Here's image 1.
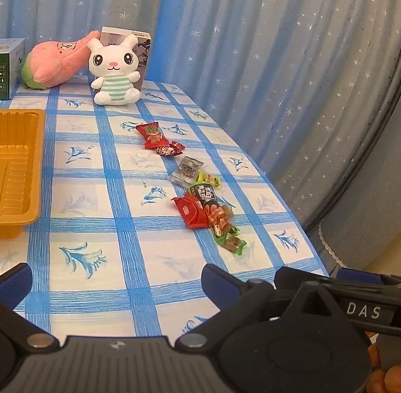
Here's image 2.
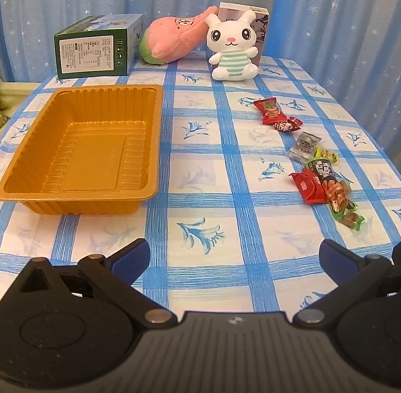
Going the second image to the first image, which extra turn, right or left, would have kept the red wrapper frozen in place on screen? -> left
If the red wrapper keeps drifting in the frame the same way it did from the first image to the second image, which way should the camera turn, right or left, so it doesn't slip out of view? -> right
